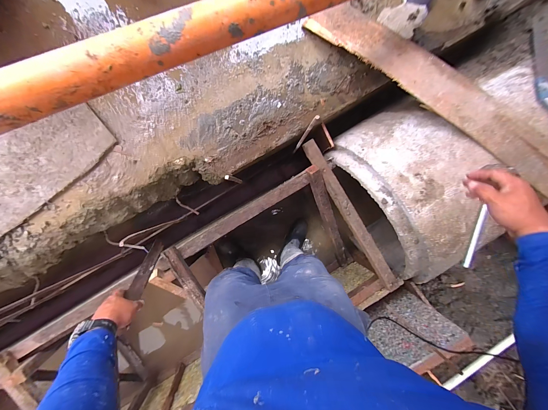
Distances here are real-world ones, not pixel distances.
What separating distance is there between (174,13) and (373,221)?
1.213 m

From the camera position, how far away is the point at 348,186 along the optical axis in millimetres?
1369

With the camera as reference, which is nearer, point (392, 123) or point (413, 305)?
point (392, 123)

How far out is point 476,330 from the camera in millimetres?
1148

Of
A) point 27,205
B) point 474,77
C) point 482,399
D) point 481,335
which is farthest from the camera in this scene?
point 481,335

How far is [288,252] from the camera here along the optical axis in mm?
1206

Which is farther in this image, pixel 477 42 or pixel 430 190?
pixel 477 42

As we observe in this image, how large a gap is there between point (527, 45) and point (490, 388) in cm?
150.3

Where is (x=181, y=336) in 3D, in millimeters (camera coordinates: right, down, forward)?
(-630, 895, 1572)

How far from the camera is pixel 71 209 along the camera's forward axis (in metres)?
0.773

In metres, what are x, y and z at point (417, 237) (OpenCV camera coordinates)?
(0.482, 0.110, 0.779)

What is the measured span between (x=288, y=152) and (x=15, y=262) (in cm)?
107.3

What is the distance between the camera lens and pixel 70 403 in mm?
325

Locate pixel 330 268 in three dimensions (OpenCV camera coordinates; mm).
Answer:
(330, 370, 1353)

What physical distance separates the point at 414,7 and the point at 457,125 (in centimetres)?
41.1

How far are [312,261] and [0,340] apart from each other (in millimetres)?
1803

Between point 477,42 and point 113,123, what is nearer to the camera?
point 113,123

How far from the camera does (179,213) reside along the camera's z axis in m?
1.355

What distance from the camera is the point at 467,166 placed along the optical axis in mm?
731

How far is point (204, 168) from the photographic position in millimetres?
826

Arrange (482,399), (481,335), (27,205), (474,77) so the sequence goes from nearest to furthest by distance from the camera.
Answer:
1. (27,205)
2. (474,77)
3. (482,399)
4. (481,335)

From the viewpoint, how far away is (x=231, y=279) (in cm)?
79.1

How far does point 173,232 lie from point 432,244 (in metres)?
1.217
